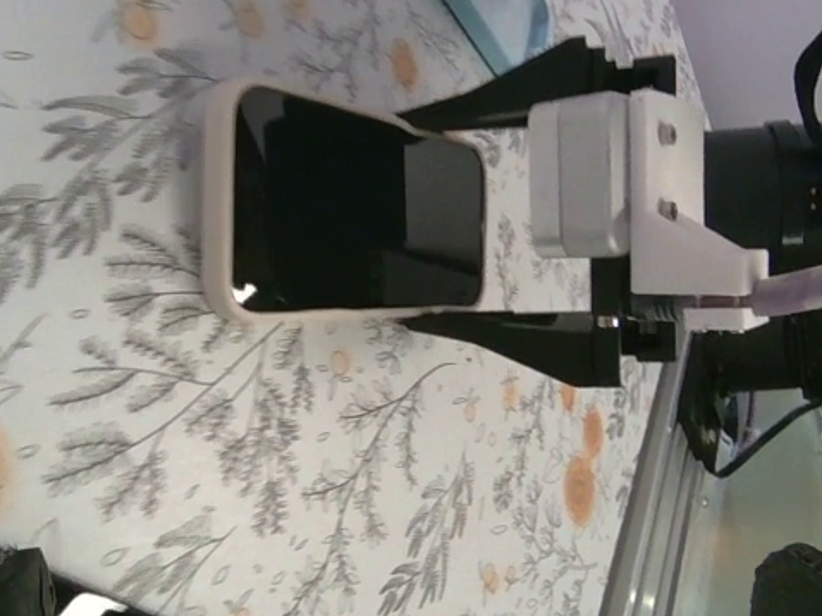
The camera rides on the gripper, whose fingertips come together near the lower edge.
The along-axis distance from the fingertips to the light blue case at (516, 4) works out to 386 millimeters.
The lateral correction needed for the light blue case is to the right.
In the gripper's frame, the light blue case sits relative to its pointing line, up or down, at 57 millimeters up.
